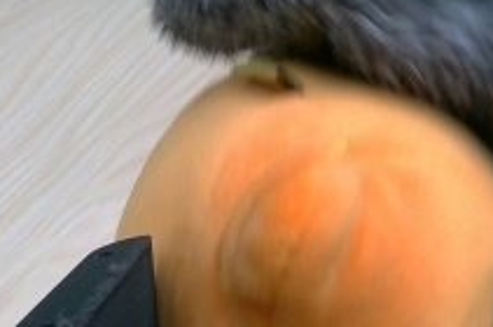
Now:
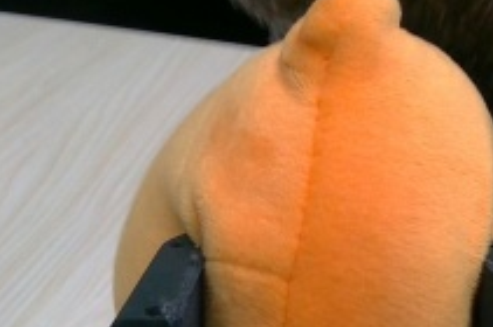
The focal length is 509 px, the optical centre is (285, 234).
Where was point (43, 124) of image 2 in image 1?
[8, 47]
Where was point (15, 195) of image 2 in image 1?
out of view
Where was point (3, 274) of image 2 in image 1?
out of view
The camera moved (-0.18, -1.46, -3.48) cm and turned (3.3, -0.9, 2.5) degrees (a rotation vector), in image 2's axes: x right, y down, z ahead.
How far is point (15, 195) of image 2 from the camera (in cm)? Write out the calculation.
Match in image 1: out of view, so can't triangulate
Depth ≈ 32.3 cm
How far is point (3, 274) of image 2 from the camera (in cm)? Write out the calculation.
Match in image 1: out of view, so can't triangulate
Depth ≈ 27.3 cm
